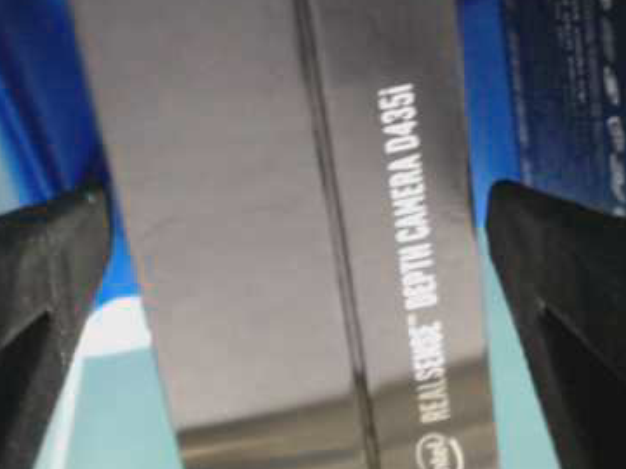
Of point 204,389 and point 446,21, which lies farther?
point 204,389

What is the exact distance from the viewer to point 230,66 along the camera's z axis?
0.152 meters

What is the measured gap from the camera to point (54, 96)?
0.229 metres

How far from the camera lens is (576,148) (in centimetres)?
21.0

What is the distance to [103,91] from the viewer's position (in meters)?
0.152

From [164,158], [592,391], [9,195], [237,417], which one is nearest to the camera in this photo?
[592,391]

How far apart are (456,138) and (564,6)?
48 mm

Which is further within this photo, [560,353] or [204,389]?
[204,389]

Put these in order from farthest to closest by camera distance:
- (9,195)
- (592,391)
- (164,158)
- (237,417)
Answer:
(9,195), (237,417), (164,158), (592,391)

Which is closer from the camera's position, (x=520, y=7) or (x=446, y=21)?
(x=446, y=21)

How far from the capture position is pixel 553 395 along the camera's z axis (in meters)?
0.139

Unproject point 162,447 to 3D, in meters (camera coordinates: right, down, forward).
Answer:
(-0.043, 0.060, 0.316)

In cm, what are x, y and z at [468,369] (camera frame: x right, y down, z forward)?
(2.5, 2.2, 18.4)

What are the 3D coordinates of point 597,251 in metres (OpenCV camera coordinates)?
(0.032, 0.002, 0.126)

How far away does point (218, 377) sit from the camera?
0.585 ft

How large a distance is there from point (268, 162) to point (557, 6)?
72 millimetres

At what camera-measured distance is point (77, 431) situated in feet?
1.019

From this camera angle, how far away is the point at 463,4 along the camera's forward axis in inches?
9.50

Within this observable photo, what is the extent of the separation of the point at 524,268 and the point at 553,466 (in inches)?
3.73

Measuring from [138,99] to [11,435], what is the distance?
1.93 inches

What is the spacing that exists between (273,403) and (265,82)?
57 millimetres

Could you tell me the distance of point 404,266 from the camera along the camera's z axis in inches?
6.76
